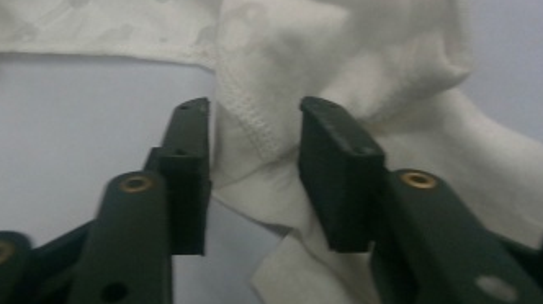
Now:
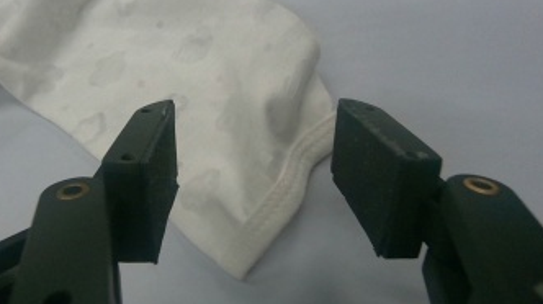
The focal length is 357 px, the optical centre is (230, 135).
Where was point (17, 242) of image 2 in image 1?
on the gripper
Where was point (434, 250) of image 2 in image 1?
on the gripper
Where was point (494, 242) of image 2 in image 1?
on the gripper
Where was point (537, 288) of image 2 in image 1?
on the gripper
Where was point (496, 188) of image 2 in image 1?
on the gripper
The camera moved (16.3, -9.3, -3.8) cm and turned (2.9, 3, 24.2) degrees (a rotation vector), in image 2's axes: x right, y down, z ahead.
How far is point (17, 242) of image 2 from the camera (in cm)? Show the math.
Match in image 1: it moves with the camera, so can't triangulate
Depth ≈ 6.6 cm
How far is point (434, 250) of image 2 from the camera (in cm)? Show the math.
Match in image 1: it moves with the camera, so can't triangulate
Depth ≈ 6.9 cm
